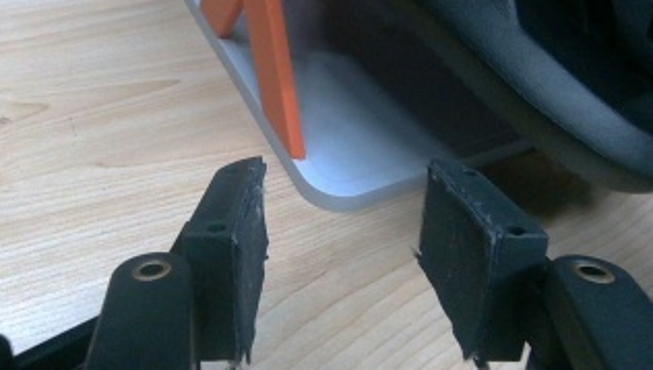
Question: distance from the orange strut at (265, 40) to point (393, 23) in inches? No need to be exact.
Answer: 6

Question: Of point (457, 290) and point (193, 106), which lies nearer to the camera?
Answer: point (457, 290)

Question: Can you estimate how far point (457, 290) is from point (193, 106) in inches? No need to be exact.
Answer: 8

